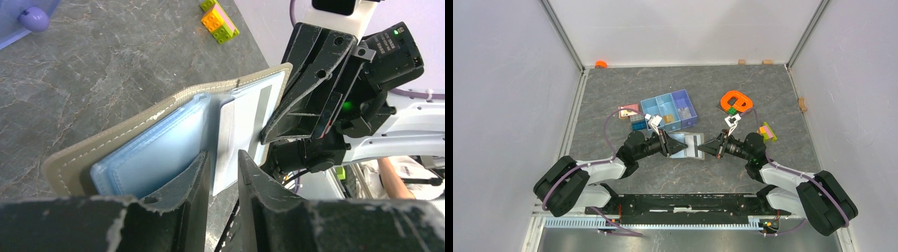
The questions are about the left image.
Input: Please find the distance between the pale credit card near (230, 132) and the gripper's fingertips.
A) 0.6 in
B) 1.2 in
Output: A) 0.6 in
